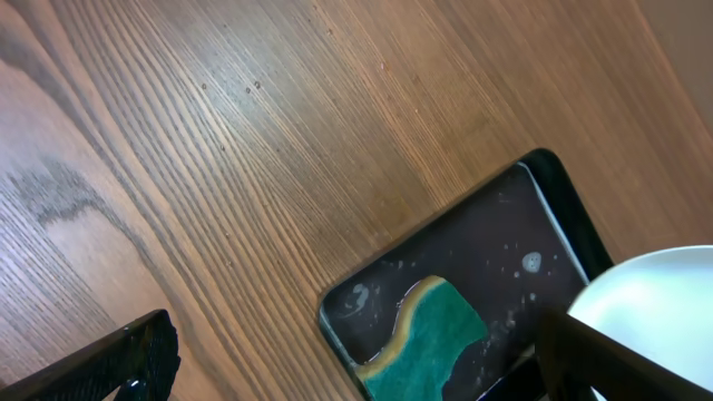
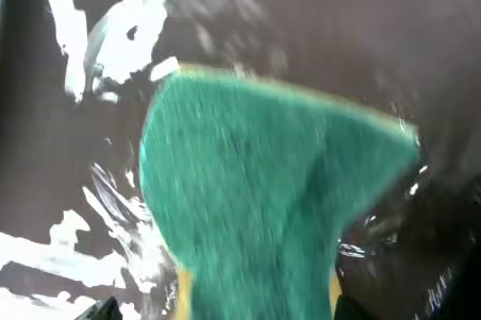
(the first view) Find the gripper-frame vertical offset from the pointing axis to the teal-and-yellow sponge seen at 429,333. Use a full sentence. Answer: The end-effector-frame vertical offset from the gripper line to the teal-and-yellow sponge seen at 429,333 comes out to 0.165 metres down.
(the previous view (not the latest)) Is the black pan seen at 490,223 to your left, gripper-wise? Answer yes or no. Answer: No
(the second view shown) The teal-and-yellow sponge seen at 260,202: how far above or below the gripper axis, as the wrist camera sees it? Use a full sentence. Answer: From the hand camera's perspective, the teal-and-yellow sponge seen at 260,202 is offset from the gripper centerline by 0.030 metres up.
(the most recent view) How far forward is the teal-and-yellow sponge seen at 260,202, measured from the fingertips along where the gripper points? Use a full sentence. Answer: Counting only the direction the gripper points, the teal-and-yellow sponge seen at 260,202 is ahead of the jaw tips by 0.009 metres.
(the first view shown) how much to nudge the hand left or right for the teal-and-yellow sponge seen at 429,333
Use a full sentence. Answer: Relative to the jaws, the side-to-side position of the teal-and-yellow sponge seen at 429,333 is 0.062 metres right.
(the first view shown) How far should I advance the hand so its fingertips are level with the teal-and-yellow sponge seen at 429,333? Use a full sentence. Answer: Projected onto the approach axis, the distance from the fingertips to the teal-and-yellow sponge seen at 429,333 comes to 0.157 metres.
